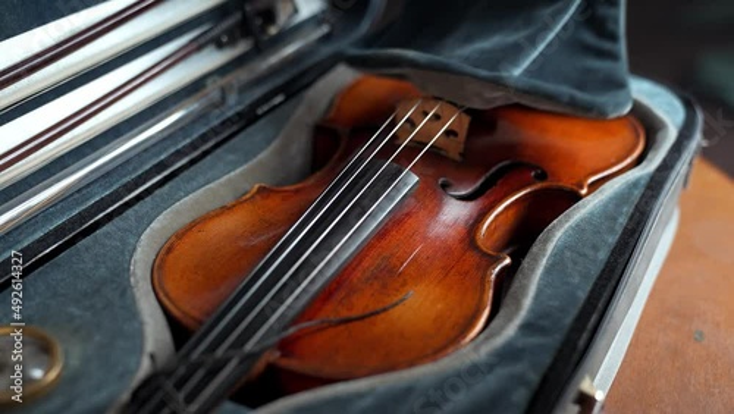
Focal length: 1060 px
Work out how long the violin bridge is. Tell me briefly.
Answer:
Best guess, 0.041m.
Which is closest to the camera between the violin string at (309,253) and the f-hole? Tell me briefly.
Answer:
Pretty sure it's the violin string.
Depth of the violin body from the viewer? Tell me briefly.
Answer:
Its depth is about 0.527m.
